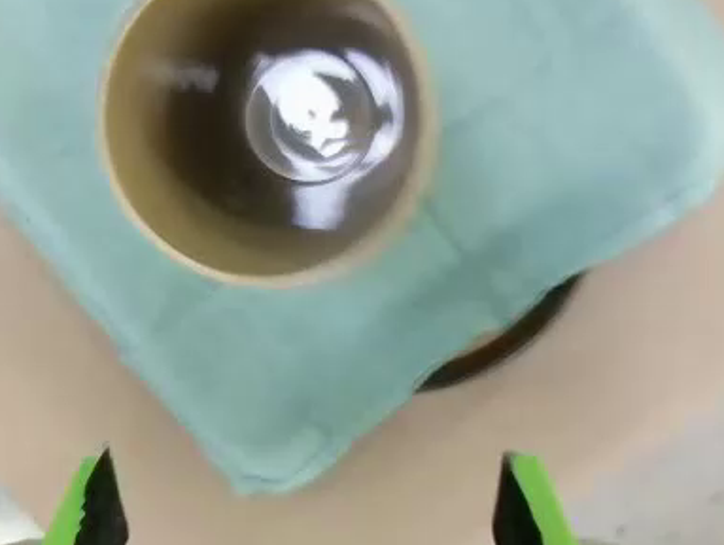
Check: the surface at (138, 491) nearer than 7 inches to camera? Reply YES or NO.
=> NO
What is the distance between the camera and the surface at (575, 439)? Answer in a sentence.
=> I'd estimate 14.3 inches.
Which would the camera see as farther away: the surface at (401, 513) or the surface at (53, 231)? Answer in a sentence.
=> That's the surface at (401, 513).
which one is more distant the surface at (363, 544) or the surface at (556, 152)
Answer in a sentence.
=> I'd go with the surface at (363, 544).
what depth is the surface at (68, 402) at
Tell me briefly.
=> 14.3 inches, roughly.
